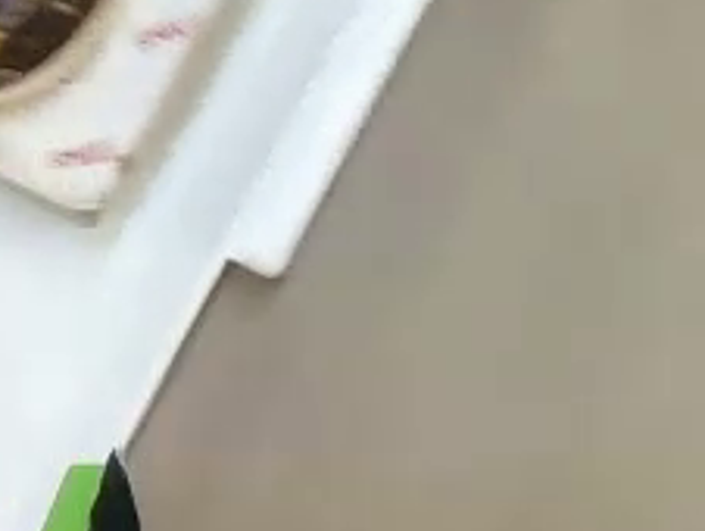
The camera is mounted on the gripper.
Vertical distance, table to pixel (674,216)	0.0 inches
